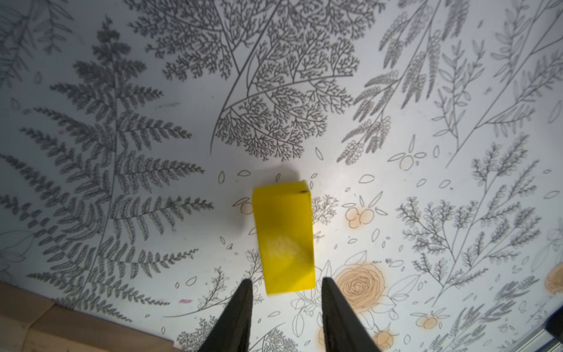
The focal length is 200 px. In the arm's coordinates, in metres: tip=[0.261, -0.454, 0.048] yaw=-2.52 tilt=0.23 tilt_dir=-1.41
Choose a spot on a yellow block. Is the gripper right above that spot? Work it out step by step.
Yellow block: at (286, 237)
Where the gripper would land: (283, 275)
Offset right in the image ~ 0.001 m
Offset up in the image ~ 0.020 m
Image right, in the arm's axes = (cos(yaw), sin(yaw)) = (cos(-2.52), sin(-2.52)) = (-0.813, -0.582)
Image up, in the arm's axes = (-sin(yaw), cos(yaw)) = (0.582, -0.813)
Move = offset right * image right + offset up * image up = 0.001 * (-0.813, -0.582) + 0.020 * (0.582, -0.813) = (0.011, -0.017) m
Goal = tip + move = (0.261, -0.454) + (0.011, -0.017) = (0.272, -0.471) m
Length of the move = sqrt(0.011**2 + (-0.017)**2) = 0.02025 m
Lined up (within 0.02 m)? 0.02025 >= 0.02, so no
